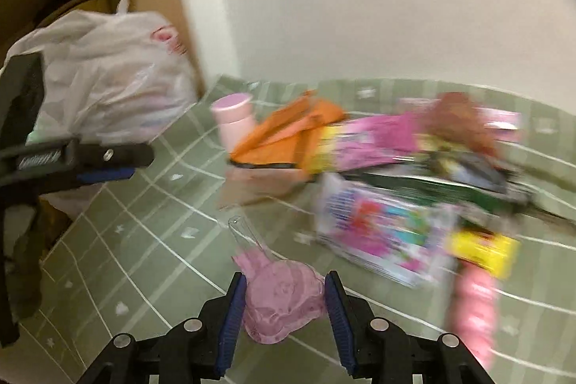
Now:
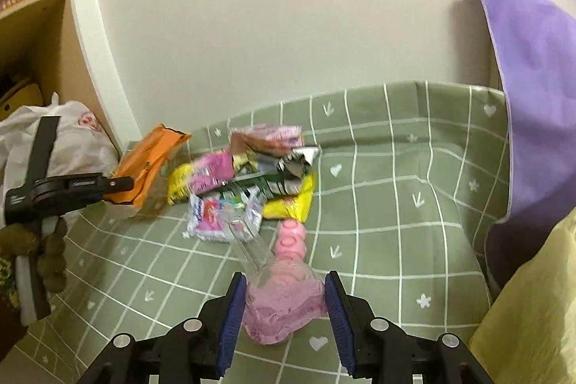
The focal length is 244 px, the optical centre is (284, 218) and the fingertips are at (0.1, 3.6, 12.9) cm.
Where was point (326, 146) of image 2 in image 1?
[527, 170]
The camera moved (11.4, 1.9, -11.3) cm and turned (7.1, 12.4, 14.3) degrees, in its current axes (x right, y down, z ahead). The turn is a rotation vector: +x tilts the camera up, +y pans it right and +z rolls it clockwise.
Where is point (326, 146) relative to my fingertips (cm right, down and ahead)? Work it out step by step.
Match in image 1: (527, 170)
Lens distortion: too large to triangulate
Depth ≈ 29.0 cm
Right of the camera ≈ 5.2 cm
Down from the camera ≈ -8.9 cm
Offset = (right, down, depth) − fingertips = (5.2, -8.9, 29.0) − (0.1, 3.6, 12.9) = (5.1, -12.5, 16.1) cm
If I closed now, would that point be between the fingertips? no
